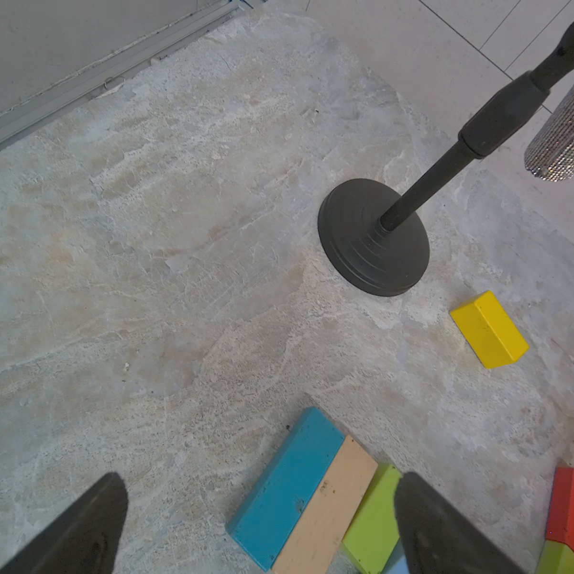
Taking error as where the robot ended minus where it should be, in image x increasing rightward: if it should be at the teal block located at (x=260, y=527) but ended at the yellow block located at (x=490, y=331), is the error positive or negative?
positive
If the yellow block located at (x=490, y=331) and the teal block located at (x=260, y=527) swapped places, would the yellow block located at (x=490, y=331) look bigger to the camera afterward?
yes
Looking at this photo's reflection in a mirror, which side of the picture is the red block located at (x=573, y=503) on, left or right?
left
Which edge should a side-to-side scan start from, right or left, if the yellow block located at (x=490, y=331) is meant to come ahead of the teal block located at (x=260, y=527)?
right
